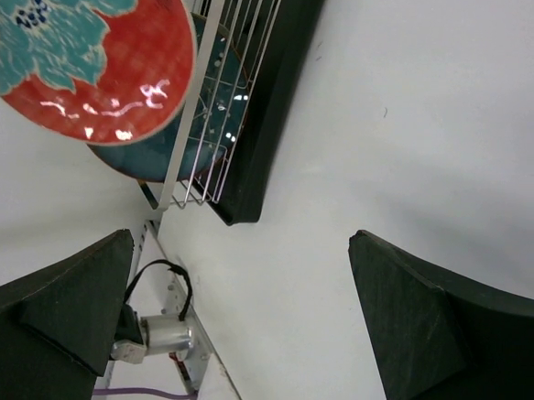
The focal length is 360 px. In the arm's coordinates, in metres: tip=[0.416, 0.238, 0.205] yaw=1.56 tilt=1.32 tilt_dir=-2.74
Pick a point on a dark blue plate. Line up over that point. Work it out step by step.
Dark blue plate: at (144, 159)
Going straight down, the gripper lands at: (485, 248)
Error right in the picture ≈ -0.297 m
Error up in the picture ≈ 0.121 m
Picture right, in the arm's axes = (cos(yaw), sin(yaw)) = (cos(1.56), sin(1.56)) = (0.011, 1.000)
Picture up, in the arm's axes = (-sin(yaw), cos(yaw)) = (-1.000, 0.011)
Move = error right × picture right + error up × picture up = -0.297 × (0.011, 1.000) + 0.121 × (-1.000, 0.011) = (-0.124, -0.296) m
New position = tip + move = (0.416, 0.238) + (-0.124, -0.296) = (0.292, -0.058) m
Length of the move = √((-0.124)² + (-0.296)²) = 0.321 m
Lined up before moving (within 0.02 m)? 0.321 ≥ 0.02, so no
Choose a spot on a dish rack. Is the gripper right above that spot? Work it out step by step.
Dish rack: at (266, 2)
Going straight down, the gripper lands at: (485, 248)
Error right in the picture ≈ -0.180 m
Error up in the picture ≈ 0.313 m
Picture right, in the arm's axes = (cos(yaw), sin(yaw)) = (cos(1.56), sin(1.56)) = (0.011, 1.000)
Picture up, in the arm's axes = (-sin(yaw), cos(yaw)) = (-1.000, 0.011)
Move = error right × picture right + error up × picture up = -0.180 × (0.011, 1.000) + 0.313 × (-1.000, 0.011) = (-0.315, -0.177) m
New position = tip + move = (0.416, 0.238) + (-0.315, -0.177) = (0.101, 0.061) m
Length of the move = √((-0.315)² + (-0.177)²) = 0.361 m
Lined up (within 0.02 m)? 0.361 ≥ 0.02, so no
